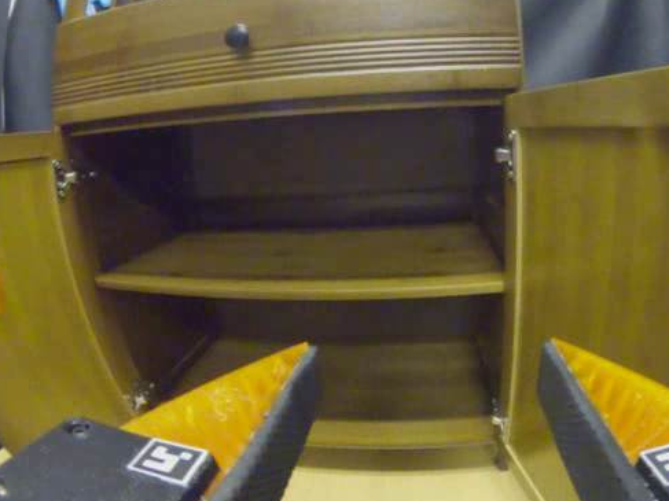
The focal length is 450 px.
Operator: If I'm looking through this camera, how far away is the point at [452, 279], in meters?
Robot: approx. 0.481 m
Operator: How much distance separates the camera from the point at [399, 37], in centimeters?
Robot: approx. 36.5 cm
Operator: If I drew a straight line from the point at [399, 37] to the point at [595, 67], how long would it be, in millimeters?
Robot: approx. 745 mm
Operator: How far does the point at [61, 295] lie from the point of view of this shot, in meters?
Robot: approx. 0.481 m
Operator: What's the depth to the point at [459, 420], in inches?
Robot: approx. 23.5 in
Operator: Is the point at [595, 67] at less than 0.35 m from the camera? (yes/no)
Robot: no
